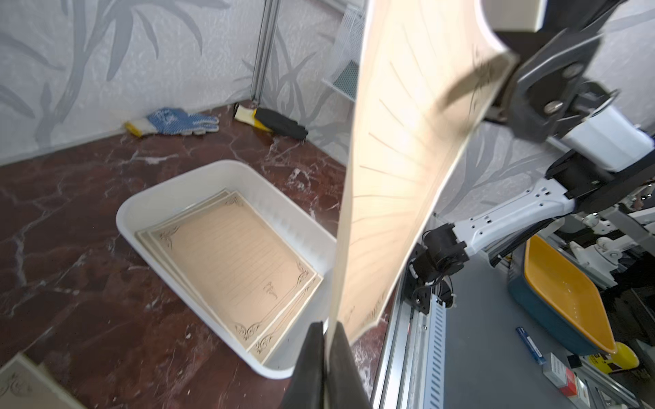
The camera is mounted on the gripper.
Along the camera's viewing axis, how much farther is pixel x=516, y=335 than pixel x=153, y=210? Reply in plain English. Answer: Estimated 203 mm.
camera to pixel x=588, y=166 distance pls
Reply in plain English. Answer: Roughly 398 mm.
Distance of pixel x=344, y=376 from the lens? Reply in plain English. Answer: Depth: 66 mm.
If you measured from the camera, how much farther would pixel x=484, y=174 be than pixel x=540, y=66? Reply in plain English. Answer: Roughly 593 mm.
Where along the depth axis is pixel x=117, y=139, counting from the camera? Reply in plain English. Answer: Roughly 502 mm from the viewpoint.
